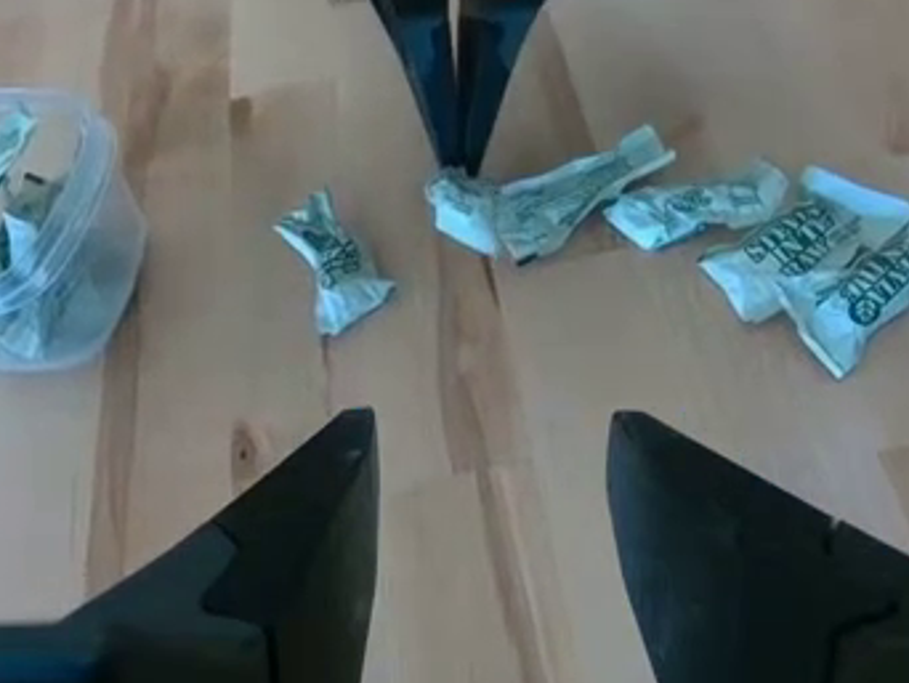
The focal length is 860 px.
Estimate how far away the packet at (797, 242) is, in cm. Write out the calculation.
Actual size ≈ 5.3 cm
Edges: (727, 297), (865, 189)
Size in the image = √((865 − 727)² + (297 − 189)²) = 175 px
Depth = focal length × actual size ÷ size in the image = 860 × 5.3 ÷ 175 = 26.0 cm
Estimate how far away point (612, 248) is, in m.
0.27
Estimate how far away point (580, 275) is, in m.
0.27
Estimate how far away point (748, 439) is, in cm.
23.1
